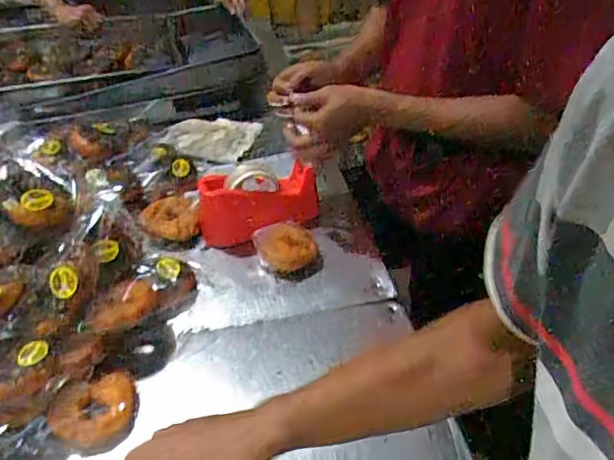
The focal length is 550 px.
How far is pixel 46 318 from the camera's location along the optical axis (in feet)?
2.185

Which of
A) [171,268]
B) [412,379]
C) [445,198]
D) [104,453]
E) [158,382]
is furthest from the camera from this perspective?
[445,198]

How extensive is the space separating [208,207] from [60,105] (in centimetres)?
48.5

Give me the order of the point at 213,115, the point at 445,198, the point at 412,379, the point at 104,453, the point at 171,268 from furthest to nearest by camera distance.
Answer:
the point at 213,115, the point at 445,198, the point at 171,268, the point at 104,453, the point at 412,379

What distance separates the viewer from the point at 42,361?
0.626m

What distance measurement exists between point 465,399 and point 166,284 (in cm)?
47.8

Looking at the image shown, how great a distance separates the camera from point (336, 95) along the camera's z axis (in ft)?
2.614

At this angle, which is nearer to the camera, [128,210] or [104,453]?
[104,453]

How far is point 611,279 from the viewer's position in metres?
0.265

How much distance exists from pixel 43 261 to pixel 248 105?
0.747 m

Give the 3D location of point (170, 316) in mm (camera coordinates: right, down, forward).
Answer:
(-198, 126, 789)

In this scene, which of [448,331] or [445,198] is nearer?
[448,331]

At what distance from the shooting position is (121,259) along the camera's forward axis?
2.548 feet

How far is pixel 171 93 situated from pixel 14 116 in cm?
31.8

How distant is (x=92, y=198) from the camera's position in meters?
0.791

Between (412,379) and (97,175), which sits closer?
(412,379)

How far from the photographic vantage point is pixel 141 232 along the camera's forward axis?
850 mm

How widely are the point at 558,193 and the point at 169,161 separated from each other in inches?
32.49

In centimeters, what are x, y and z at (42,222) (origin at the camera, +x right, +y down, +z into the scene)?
(-36.3, -1.1, 74.5)

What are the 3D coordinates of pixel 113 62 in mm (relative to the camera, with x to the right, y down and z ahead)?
(-481, -417, 1362)

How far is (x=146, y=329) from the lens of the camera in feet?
2.462

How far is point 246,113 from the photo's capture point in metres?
1.354

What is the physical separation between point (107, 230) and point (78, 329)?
0.157 metres
